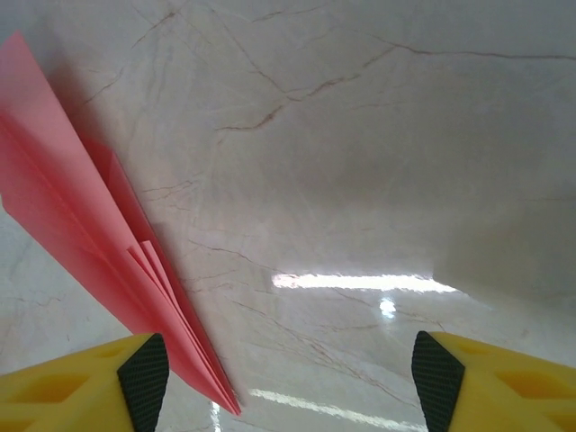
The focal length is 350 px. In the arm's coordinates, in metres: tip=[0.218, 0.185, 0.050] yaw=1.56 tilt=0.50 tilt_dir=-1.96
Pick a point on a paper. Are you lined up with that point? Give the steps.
Paper: pixel (65, 184)
Spot straight below the gripper: (340, 284)
Gap right in the image ~ -0.142 m
Gap up in the image ~ 0.027 m
Image right, in the arm's axes = (cos(yaw), sin(yaw)) = (cos(1.56), sin(1.56)) = (0.011, 1.000)
Image up, in the arm's axes = (-sin(yaw), cos(yaw)) = (-1.000, 0.011)
Move = gap right * image right + gap up * image up = -0.142 * (0.011, 1.000) + 0.027 * (-1.000, 0.011) = (-0.029, -0.142) m
Goal = tip + move = (0.218, 0.185) + (-0.029, -0.142) = (0.189, 0.043) m
Length of the move = sqrt((-0.029)**2 + (-0.142)**2) = 0.145 m
Lined up (within 0.02 m)? 0.145 >= 0.02, so no
